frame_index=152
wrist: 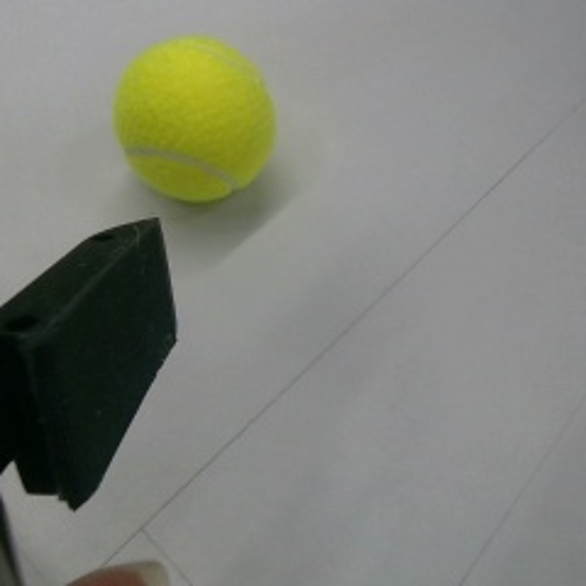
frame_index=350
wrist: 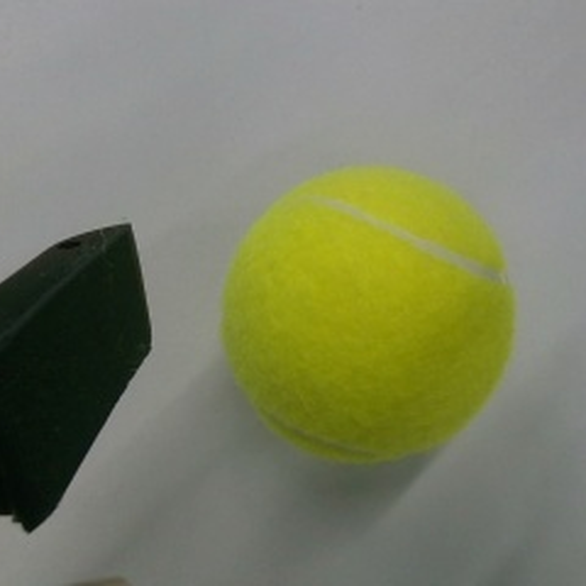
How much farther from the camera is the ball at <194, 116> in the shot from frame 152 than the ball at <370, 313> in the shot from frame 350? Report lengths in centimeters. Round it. 11 centimeters
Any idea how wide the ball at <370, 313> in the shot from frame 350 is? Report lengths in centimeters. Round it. 6 centimeters
